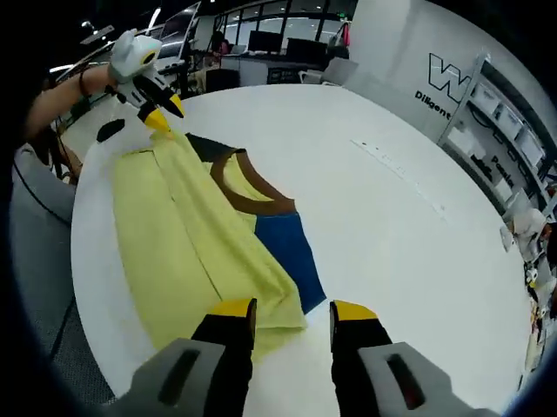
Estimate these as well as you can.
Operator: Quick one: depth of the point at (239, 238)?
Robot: 0.173 m from the camera.
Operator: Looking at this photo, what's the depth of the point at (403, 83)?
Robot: Roughly 1.507 m.
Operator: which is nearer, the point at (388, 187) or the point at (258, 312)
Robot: Looks like the point at (258, 312).
